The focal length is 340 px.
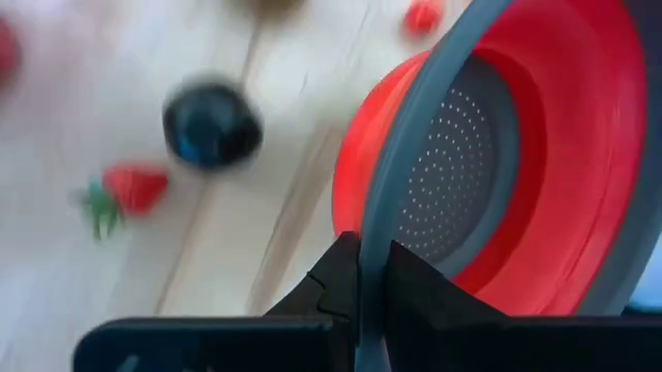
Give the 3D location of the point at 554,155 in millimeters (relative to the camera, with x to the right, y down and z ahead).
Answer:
(109, -17, 164)

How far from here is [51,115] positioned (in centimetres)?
20.4

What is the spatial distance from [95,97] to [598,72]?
0.273 m

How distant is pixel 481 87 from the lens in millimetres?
149

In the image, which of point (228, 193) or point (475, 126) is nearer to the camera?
point (475, 126)

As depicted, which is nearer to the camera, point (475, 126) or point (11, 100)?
point (475, 126)

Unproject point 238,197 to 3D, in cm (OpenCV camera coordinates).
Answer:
(-6.7, 0.6, 23.4)

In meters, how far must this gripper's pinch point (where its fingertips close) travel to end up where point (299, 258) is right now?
0.146

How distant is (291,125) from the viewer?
0.239 m

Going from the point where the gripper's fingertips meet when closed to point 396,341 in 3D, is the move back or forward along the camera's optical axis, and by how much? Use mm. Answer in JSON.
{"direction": "back", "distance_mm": 32}

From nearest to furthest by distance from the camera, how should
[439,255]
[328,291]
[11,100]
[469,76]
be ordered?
[328,291] → [469,76] → [439,255] → [11,100]

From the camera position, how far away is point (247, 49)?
22.9 centimetres

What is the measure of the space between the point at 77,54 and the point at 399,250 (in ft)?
0.768

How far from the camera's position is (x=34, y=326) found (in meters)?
0.210

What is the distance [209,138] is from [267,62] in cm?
8.1

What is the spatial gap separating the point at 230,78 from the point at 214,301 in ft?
0.511

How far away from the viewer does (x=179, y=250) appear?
0.745ft

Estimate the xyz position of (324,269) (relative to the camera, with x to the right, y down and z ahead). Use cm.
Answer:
(-0.2, 1.9, 7.8)

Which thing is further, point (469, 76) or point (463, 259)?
point (463, 259)

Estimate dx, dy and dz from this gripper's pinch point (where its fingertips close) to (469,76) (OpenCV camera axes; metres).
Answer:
(0.048, -0.068, 0.035)

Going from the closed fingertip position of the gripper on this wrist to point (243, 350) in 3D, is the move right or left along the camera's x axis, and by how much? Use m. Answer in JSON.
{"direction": "left", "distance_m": 0.020}

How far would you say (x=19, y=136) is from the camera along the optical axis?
201mm

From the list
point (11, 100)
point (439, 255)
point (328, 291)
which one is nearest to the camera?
point (328, 291)

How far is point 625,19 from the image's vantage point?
130 mm

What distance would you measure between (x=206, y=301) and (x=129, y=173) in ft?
0.329

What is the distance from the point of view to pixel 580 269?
0.530 ft

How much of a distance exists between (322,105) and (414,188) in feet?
0.391
